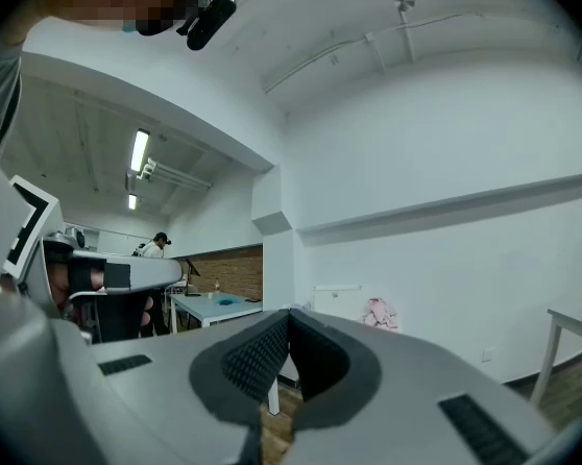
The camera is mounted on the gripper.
Along the camera's viewing axis, the spot at (x=163, y=190) is 3.2 m out.
Between the spot at (x=372, y=163) and the spot at (x=310, y=240), the one closer to the camera is the spot at (x=372, y=163).
Relative to the camera, the spot at (x=175, y=248) sits at a depth of 3.8 m.
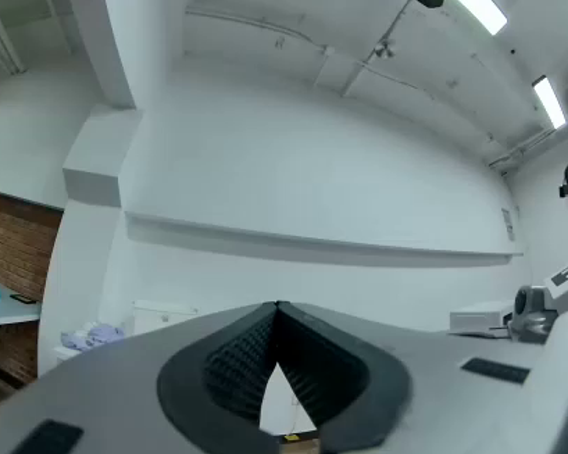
Along the camera's viewing axis, the spot at (x=357, y=100) is 2.0 m out.
Between the spot at (x=385, y=274) and the spot at (x=224, y=236), the one closer to the camera is the spot at (x=224, y=236).
Relative to the camera, the spot at (x=333, y=72) sits at a depth of 1.7 m.
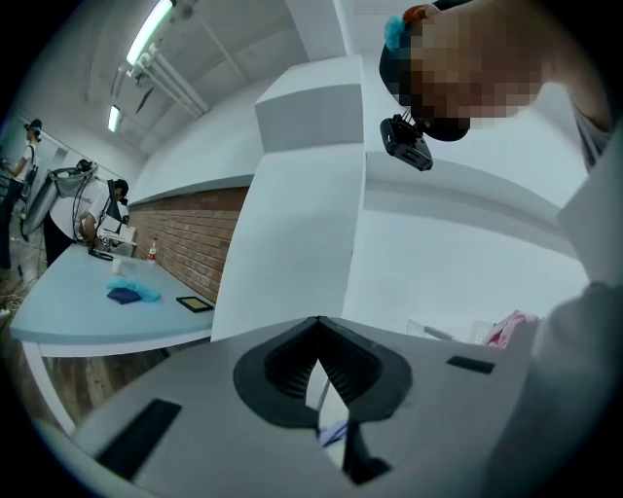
Along the camera's viewing axis, the spot at (x=345, y=311) is 0.3 m out.
Between the spot at (x=412, y=269) and the spot at (x=320, y=257), the one closer to the camera is the spot at (x=320, y=257).
Relative to the camera, the spot at (x=200, y=277) sits at a depth of 0.7 m.
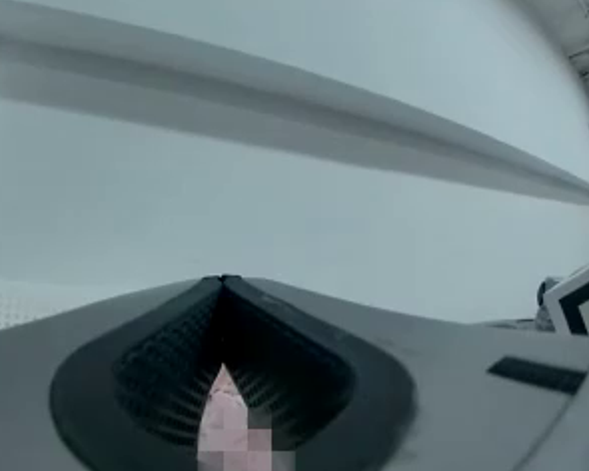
Along the camera's viewing axis, the spot at (x=366, y=160) is 0.9 m out.
Between the spot at (x=172, y=260) and the spot at (x=314, y=110), the one closer to the camera is the spot at (x=172, y=260).
Relative to the camera, the spot at (x=70, y=276) sits at a depth of 0.5 m.
